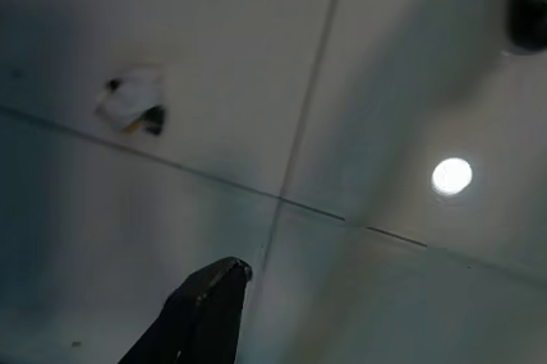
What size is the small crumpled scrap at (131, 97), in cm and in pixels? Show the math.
Real size: about 8.3 cm
Edge pixels: (129, 133), (134, 68)
Apparent size = sqrt((134 - 129)^2 + (133 - 68)^2) = 65 px
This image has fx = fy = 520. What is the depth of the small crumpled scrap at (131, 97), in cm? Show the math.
Depth = focal length * real size / apparent size = 520 * 8.3 / 65 = 66.4 cm
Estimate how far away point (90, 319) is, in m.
0.83
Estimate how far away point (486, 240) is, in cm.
65.1
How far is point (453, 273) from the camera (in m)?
0.68
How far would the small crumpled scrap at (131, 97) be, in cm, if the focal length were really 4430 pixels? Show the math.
Depth = focal length * real size / apparent size = 4430 * 8.3 / 65 = 565.7 cm
